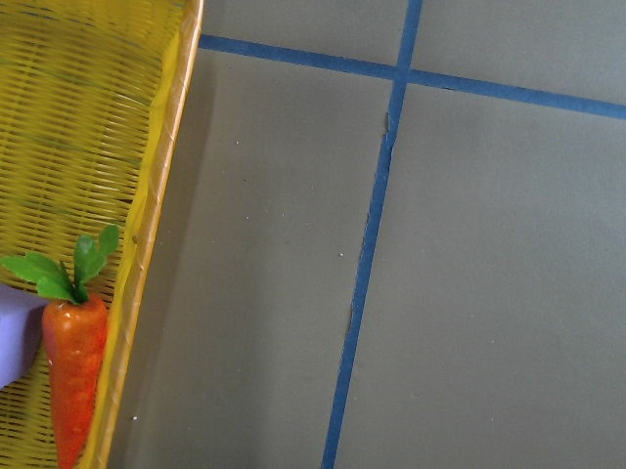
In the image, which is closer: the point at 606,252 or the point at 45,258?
the point at 45,258

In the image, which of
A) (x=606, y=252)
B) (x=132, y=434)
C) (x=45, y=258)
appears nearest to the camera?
(x=45, y=258)

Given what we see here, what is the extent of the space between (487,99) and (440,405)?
0.779 feet

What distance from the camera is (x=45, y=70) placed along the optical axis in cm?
33.0

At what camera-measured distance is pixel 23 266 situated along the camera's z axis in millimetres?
290

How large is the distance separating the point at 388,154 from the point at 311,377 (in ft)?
0.601

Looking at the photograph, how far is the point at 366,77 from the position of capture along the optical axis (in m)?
0.332

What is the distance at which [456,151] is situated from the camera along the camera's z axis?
1.104 feet

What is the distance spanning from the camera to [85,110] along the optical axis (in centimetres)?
33.3

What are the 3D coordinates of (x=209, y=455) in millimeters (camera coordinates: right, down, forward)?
(-84, 181, 366)

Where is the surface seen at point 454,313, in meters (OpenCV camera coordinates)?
(0.108, 0.062, 0.349)

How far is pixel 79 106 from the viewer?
0.333 metres

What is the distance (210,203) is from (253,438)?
0.191 m

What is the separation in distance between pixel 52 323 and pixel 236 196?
153 millimetres

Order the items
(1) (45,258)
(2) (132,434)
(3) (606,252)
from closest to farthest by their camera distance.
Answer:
(1) (45,258)
(3) (606,252)
(2) (132,434)

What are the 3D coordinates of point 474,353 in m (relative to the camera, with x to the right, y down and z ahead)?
(0.125, 0.094, 0.352)

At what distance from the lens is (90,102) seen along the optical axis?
0.332 meters

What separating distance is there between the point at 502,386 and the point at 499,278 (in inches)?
3.38

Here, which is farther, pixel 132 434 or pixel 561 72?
pixel 132 434

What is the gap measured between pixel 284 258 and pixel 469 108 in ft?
0.581

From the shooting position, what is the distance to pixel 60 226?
343 millimetres

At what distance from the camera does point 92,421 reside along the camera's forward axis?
0.337m

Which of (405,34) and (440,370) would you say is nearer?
(405,34)
